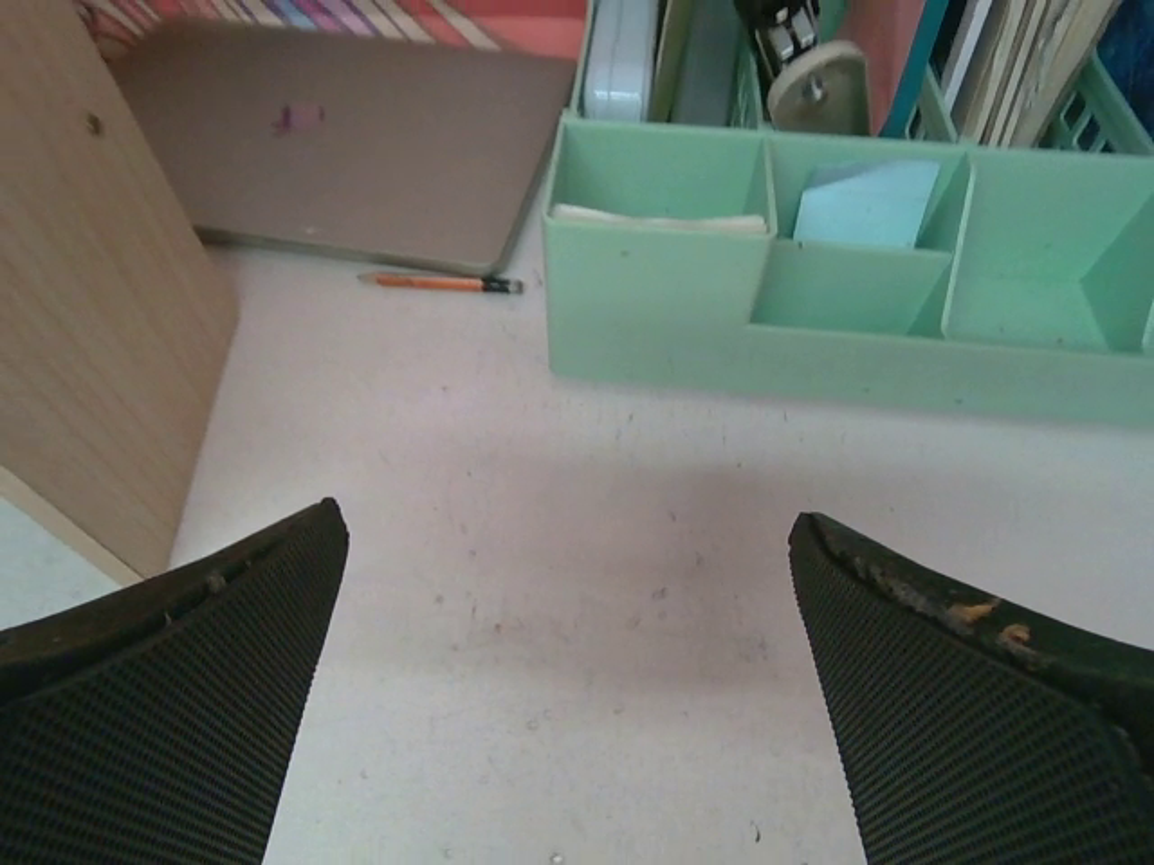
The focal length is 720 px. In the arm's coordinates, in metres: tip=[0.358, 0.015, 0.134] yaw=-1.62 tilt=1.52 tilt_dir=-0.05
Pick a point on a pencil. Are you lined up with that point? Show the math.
Pencil: pixel (393, 280)
Going straight down, the gripper lands at: (568, 704)
Gap right in the picture ≈ -0.092 m
Gap up in the picture ≈ 0.207 m
Picture right, in the arm's axes = (cos(yaw), sin(yaw)) = (cos(-1.62), sin(-1.62)) = (-0.049, -0.999)
Picture up, in the arm's axes = (-sin(yaw), cos(yaw)) = (0.999, -0.049)
Move = gap right × picture right + gap up × picture up = -0.092 × (-0.049, -0.999) + 0.207 × (0.999, -0.049) = (0.211, 0.082) m
Goal = tip + move = (0.358, 0.015) + (0.211, 0.082) = (0.569, 0.097) m
Distance to move = √(0.211² + 0.082²) = 0.226 m
Lined up (within 0.02 m)? 0.226 ≥ 0.02, so no
